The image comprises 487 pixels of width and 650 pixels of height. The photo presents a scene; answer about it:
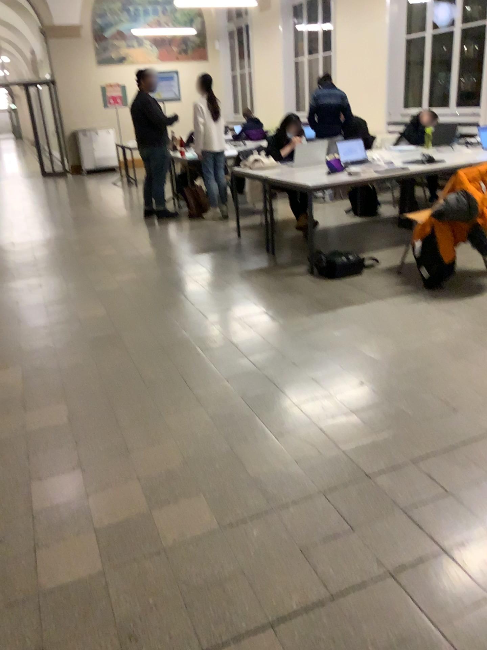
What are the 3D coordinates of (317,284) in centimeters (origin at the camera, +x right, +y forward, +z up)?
(58, 421, 26)

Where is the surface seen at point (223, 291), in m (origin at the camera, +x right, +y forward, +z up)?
(-0.15, 4.20, 0.20)

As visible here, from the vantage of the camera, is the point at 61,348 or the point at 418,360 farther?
the point at 61,348

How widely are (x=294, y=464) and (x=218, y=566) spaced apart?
0.57 metres

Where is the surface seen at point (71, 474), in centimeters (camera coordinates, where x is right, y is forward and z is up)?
(-70, 220, -64)

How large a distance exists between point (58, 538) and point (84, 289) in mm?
2921

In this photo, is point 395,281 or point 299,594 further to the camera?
point 395,281

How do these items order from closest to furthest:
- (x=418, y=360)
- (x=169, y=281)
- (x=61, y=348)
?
(x=418, y=360), (x=61, y=348), (x=169, y=281)

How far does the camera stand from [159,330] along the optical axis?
358 centimetres

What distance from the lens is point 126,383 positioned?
2.91m

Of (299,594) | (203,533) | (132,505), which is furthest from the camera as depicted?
(132,505)

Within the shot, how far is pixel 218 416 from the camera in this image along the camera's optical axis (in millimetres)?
2527

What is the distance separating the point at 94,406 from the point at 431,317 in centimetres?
213

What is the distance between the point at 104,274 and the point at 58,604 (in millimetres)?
3569

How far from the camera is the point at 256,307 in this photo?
384 cm

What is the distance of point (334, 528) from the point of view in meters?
1.83

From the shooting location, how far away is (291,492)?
2.01m

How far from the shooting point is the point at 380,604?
60.9 inches

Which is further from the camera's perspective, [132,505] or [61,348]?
[61,348]

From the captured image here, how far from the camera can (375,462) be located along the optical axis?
7.02ft

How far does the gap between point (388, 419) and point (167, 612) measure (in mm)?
1271

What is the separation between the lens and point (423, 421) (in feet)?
7.77

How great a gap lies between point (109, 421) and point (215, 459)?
0.63 metres
